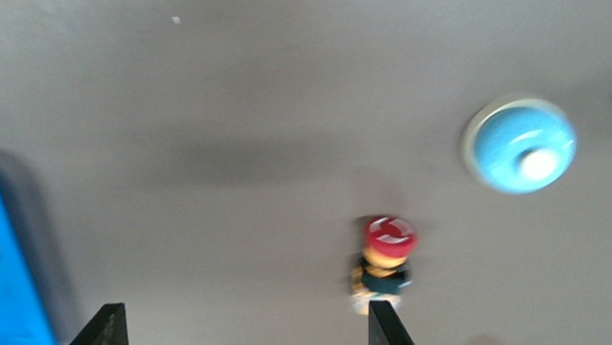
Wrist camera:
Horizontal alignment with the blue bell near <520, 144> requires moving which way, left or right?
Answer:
Right.
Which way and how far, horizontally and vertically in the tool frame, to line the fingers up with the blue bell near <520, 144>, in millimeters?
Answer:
166 millimeters to the right and 58 millimeters up.
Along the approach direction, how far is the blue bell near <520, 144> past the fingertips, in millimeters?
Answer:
~98 millimeters.
